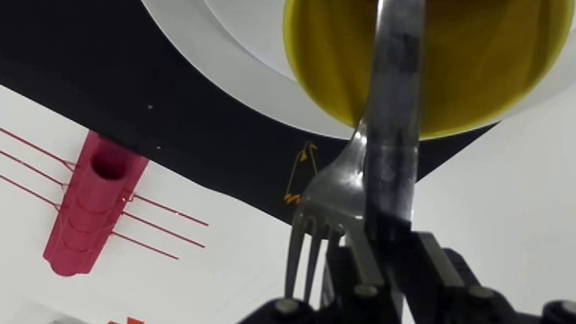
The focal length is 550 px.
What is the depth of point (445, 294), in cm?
13.1
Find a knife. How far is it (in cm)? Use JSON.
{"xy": [398, 74], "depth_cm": 15.6}
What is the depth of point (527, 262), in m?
0.423
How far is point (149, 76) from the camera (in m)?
0.324
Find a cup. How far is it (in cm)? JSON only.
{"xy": [488, 50], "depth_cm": 19.7}
